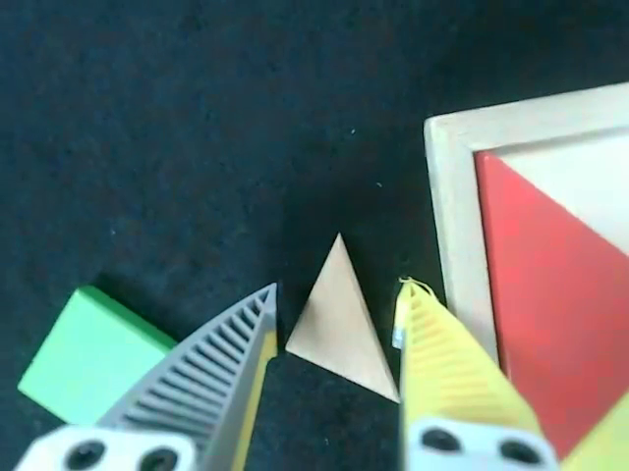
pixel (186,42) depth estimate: 0.121 meters
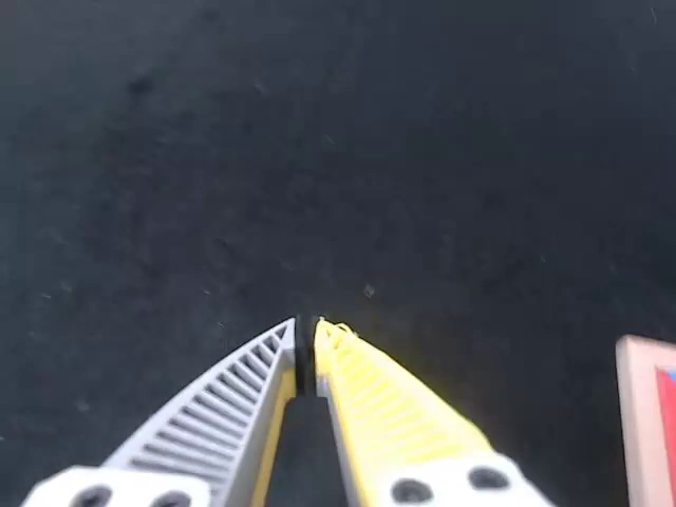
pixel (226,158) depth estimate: 0.235 meters
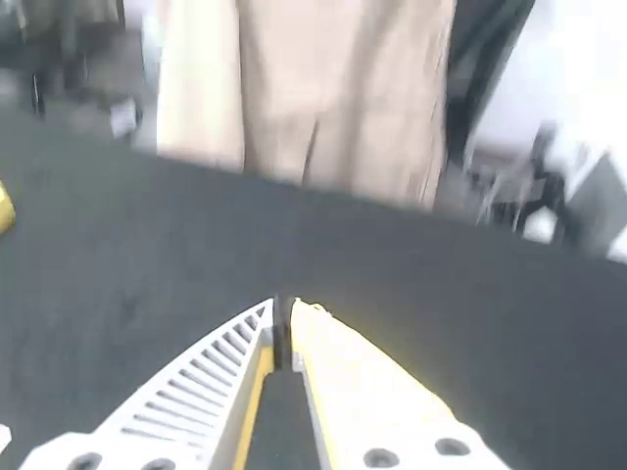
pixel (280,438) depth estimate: 0.328 meters
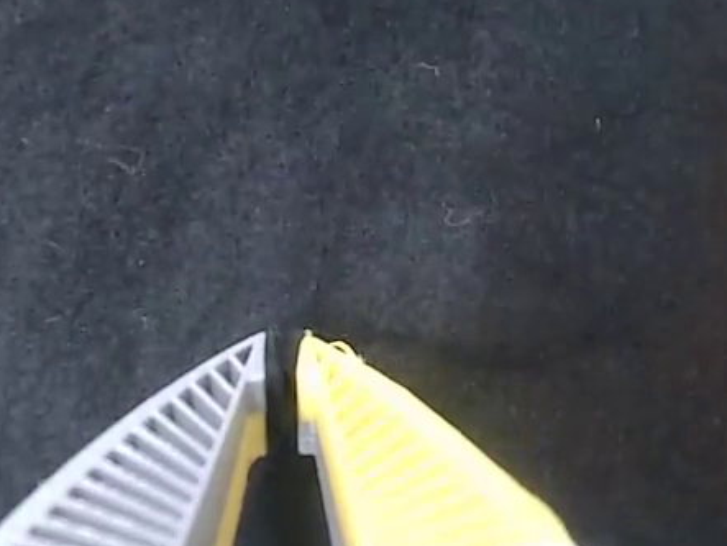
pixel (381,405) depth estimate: 0.107 meters
